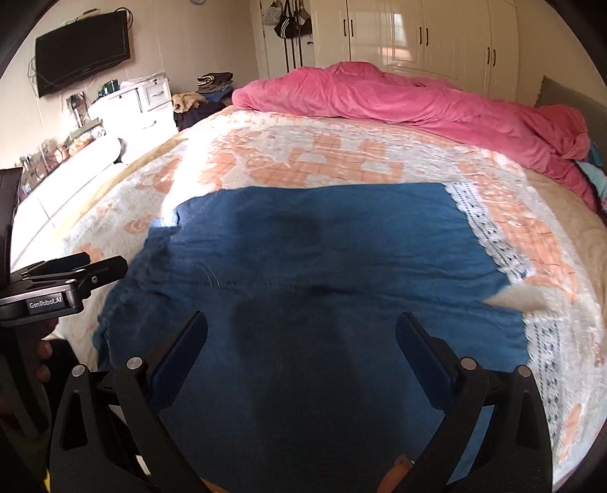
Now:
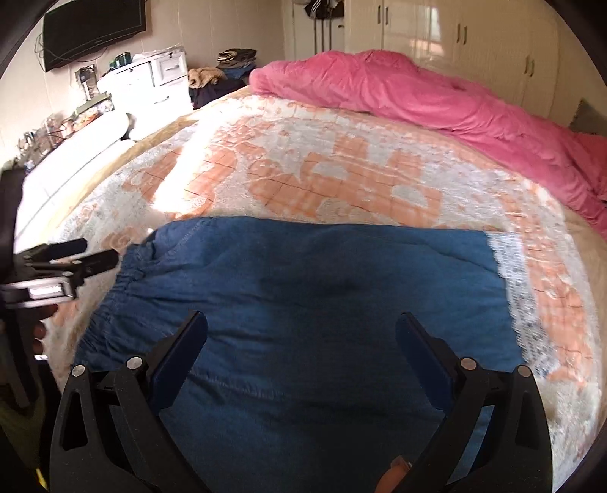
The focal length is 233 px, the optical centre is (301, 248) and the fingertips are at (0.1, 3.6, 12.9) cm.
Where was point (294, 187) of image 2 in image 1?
[285, 170]
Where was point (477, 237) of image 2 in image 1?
[435, 187]
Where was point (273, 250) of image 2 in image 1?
[276, 202]
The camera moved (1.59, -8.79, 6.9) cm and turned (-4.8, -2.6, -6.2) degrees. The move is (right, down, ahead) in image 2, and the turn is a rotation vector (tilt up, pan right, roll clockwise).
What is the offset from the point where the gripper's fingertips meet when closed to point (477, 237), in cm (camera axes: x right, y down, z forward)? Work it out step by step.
In image 1: (435, 187)
Lens distortion: too large to triangulate
Estimated depth ≈ 23.7 cm
Right of the camera ≈ 22.5 cm
Down from the camera ≈ -1.4 cm
From the fingertips = (right, down, depth) − fingertips = (22.5, -1.4, 23.7) − (0.1, 3.6, 12.9) = (22.4, -5.0, 10.8) cm
Is that point where the fingertips would close? no
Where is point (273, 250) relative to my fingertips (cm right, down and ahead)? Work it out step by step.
In image 1: (276, 202)
Lens distortion: small
Corrected for the turn = (276, 202) rotated by (4.8, 2.6, 6.2) degrees = (292, 180)
Disparity in y = 180 − 250 = -70 px
Pixels from centre = 180 − 248 = -68 px
Depth = (focal length × move down − pixels from centre × move ahead) ÷ disparity = (233 × (-8.79) − (-68) × 6.9) ÷ (-70) = (-2048.07 − (-469.2)) ÷ (-70) = -1578.87 ÷ (-70) = 22.6 cm
Right of the camera = (x − centre x) × depth ÷ focal length = (273 − 301) × 22.6 ÷ 233 = -2.7 cm
Down from the camera = (y − centre y) × depth ÷ focal length = (250 − 248) × 22.6 ÷ 233 = 0.2 cm
From the fingertips = (right, down, depth) − fingertips = (-2.7, 0.2, 22.6) − (0.1, 3.6, 12.9) = (-2.8, -3.4, 9.7) cm
Is that point where the fingertips would close? no
